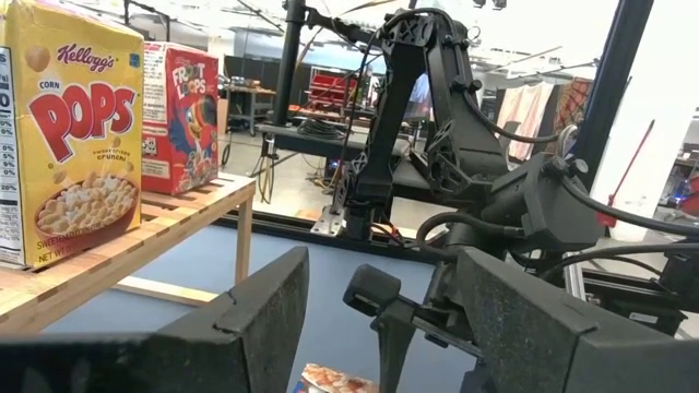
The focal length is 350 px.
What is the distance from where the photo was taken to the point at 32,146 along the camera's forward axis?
0.512 feet

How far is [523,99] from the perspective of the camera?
4.752 meters

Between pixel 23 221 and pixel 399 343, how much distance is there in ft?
0.786

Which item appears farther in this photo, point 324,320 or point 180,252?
point 180,252

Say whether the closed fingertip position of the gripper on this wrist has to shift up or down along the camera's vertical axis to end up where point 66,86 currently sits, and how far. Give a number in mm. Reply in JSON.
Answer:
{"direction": "up", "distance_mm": 73}

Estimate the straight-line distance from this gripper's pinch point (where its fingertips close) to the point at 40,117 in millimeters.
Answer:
168

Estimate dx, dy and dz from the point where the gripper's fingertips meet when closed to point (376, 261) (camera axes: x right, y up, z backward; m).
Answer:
(0.032, -0.090, -0.520)

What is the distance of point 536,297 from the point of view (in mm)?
71

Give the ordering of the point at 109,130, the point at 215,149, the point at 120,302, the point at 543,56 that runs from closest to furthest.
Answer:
the point at 109,130 → the point at 215,149 → the point at 120,302 → the point at 543,56

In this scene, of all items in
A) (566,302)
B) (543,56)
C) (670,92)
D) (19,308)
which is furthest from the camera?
(543,56)

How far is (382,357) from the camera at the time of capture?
277mm

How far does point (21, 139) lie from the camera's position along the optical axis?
152mm

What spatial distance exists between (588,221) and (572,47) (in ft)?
17.161

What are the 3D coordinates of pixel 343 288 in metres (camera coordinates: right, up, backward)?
(-0.014, -0.132, -0.526)

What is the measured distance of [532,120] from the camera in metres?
4.434

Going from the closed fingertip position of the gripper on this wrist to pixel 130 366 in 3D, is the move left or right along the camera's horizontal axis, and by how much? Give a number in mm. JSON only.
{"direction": "left", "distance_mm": 33}

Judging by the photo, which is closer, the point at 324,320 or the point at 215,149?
the point at 215,149

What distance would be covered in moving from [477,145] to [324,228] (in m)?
0.394

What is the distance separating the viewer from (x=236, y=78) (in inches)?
209.35

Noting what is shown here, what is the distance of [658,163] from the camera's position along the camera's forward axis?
344.8 centimetres

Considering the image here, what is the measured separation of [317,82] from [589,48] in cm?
376.0

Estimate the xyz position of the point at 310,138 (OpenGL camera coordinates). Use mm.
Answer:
(-125, 183, -1053)

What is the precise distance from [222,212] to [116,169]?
129 mm

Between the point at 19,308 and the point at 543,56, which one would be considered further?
the point at 543,56

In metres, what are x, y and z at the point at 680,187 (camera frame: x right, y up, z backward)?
(4.308, 0.166, -4.595)

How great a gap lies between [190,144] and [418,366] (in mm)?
327

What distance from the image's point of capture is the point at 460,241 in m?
0.312
